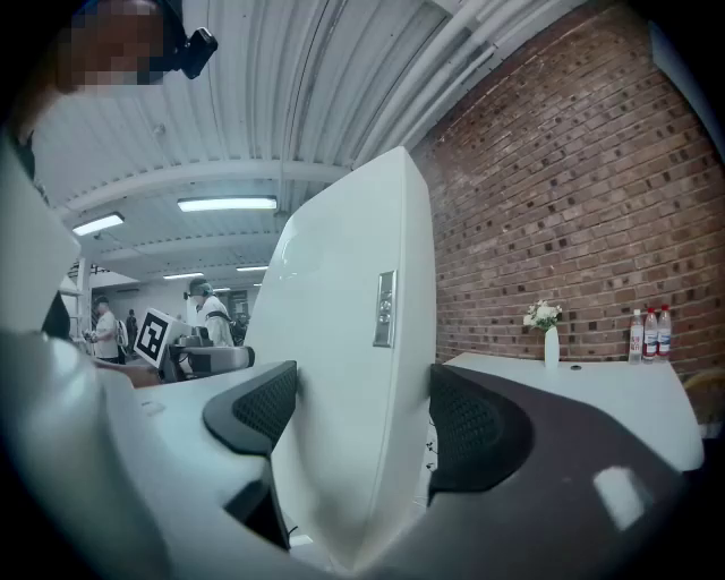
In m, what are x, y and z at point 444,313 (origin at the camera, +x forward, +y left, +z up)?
(1.270, -0.656, -0.221)

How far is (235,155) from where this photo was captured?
137.2cm

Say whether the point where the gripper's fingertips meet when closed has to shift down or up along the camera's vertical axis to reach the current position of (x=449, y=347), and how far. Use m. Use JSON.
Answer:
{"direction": "down", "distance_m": 0.440}

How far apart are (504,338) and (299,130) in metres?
2.460

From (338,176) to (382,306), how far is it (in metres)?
2.273

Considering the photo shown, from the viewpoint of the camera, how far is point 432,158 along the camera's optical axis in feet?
3.862

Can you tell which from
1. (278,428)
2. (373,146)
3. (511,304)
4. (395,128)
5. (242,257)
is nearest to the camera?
(278,428)

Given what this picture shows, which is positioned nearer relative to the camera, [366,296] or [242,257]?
[366,296]

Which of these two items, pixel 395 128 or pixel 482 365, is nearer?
pixel 482 365

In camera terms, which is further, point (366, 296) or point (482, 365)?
point (482, 365)

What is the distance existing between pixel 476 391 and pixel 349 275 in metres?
0.078

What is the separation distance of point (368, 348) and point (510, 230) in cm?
114.1

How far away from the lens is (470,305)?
105.6 centimetres

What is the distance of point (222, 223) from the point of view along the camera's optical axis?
8.472ft

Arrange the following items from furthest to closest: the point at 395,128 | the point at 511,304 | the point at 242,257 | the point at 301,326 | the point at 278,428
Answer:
the point at 242,257
the point at 395,128
the point at 511,304
the point at 301,326
the point at 278,428

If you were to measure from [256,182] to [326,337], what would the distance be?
8.893 feet

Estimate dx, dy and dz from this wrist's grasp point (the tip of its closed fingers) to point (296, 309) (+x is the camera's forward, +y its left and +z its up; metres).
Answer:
(0.000, 0.036, 0.037)

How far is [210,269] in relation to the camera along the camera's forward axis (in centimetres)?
365.6

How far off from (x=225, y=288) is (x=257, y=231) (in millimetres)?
2073

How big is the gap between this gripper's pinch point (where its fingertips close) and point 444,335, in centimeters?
139.7

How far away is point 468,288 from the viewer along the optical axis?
3.499 ft

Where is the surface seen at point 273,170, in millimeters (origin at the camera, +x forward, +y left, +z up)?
(1568, 974, 1272)

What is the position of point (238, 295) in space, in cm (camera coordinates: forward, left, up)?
(409.2, 335.8, -26.9)

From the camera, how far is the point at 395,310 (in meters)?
0.071

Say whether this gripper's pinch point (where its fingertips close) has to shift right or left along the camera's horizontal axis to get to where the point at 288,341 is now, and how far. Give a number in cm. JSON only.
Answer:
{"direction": "left", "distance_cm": 4.1}

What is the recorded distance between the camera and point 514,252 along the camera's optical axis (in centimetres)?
76.2

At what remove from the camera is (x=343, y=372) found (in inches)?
2.92
